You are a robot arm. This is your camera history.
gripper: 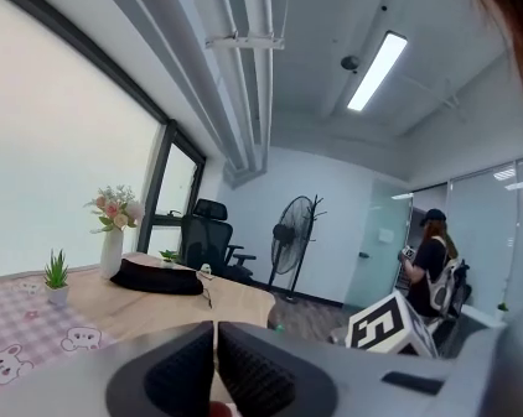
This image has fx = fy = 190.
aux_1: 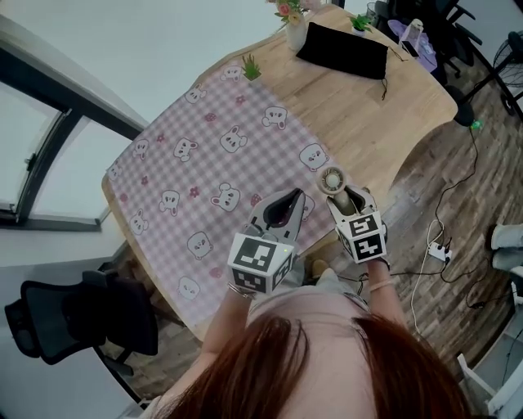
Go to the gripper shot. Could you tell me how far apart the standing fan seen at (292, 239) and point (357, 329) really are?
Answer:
approximately 1.72m
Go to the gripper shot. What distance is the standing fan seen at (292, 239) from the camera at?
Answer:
approximately 1.86m
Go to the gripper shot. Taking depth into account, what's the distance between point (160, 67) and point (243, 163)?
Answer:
approximately 2.32m
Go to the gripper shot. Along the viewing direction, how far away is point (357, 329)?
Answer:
approximately 0.16m
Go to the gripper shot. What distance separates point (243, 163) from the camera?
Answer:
approximately 3.13m
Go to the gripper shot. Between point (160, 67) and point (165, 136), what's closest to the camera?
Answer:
point (160, 67)
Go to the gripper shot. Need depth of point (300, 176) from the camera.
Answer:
approximately 3.30m
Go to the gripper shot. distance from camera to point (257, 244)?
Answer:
approximately 3.12m
